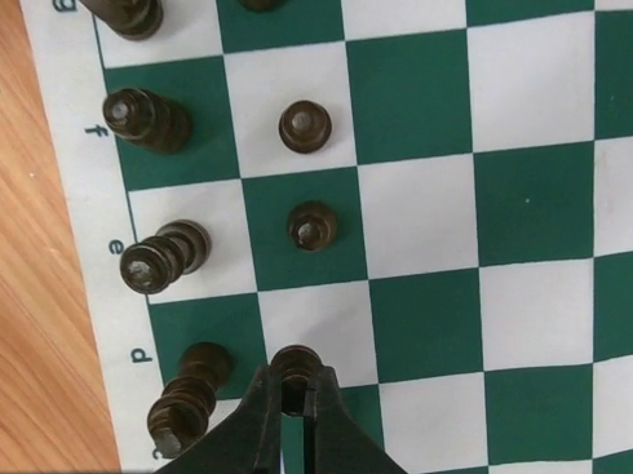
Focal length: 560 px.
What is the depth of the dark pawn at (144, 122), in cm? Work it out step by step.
True size: about 1.4 cm
Edges: (135, 145), (156, 95)
Apparent size = sqrt((156 - 135)^2 + (145 - 95)^2) = 54 px
Depth = focal length * true size / apparent size = 560 * 1.4 / 54 = 14.5 cm
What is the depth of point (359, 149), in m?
0.175
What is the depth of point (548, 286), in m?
0.187
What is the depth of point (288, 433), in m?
0.096
